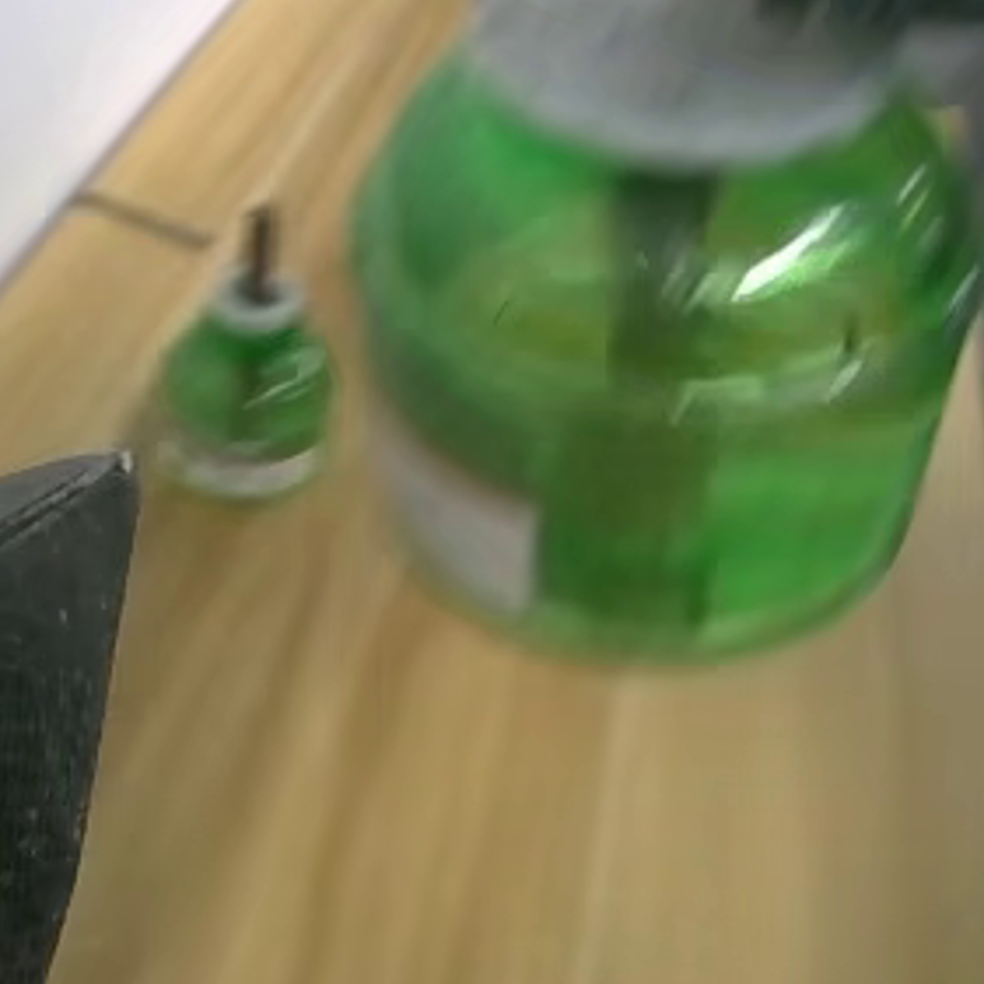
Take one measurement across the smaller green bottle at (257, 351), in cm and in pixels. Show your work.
True size ≈ 4.0 cm
Edges: (176, 335), (334, 367)
Size in pixels = √((334 - 176)² + (367 - 335)²) = 161 px
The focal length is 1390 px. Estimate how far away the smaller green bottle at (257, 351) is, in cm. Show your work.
Distance from the camera = focal length × true size / size in pixels = 1390 × 4.0 / 161 = 34.5 cm
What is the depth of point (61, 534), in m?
0.085
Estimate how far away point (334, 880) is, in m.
0.273
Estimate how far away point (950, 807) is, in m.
0.309
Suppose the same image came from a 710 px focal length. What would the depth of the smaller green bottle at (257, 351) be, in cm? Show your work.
Distance from the camera = focal length × true size / size in pixels = 710 × 4.0 / 161 = 17.6 cm
